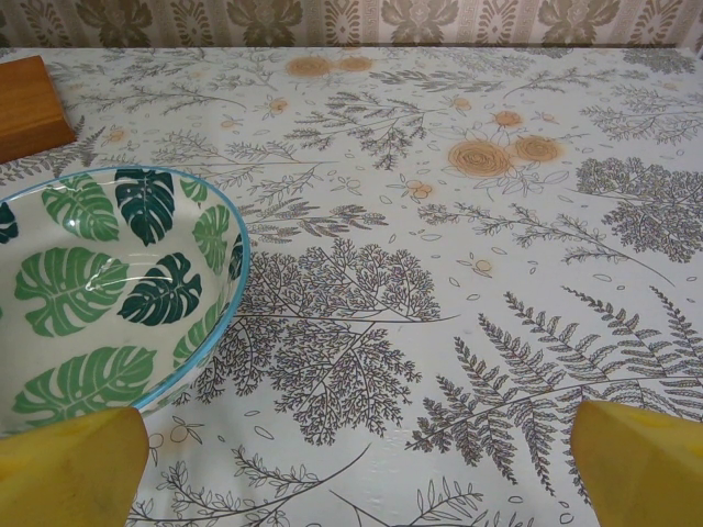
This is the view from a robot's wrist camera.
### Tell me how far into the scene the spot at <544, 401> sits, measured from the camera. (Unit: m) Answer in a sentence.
The distance between the camera and the spot at <544, 401> comes out to 0.17 m.

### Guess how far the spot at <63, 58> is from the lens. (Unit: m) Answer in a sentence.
The image puts the spot at <63, 58> at a depth of 0.39 m.

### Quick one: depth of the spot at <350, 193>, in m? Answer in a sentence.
From where the picture was taken, the spot at <350, 193> is about 0.26 m away.

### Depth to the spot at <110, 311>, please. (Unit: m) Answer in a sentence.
Seen from the camera, the spot at <110, 311> lies at a depth of 0.19 m.

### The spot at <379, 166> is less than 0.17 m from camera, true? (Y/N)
N

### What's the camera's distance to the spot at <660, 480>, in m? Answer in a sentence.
The range from the camera to the spot at <660, 480> is 0.07 m.

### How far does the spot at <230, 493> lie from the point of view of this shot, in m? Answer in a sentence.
Relative to the camera, the spot at <230, 493> sits at a depth of 0.15 m.

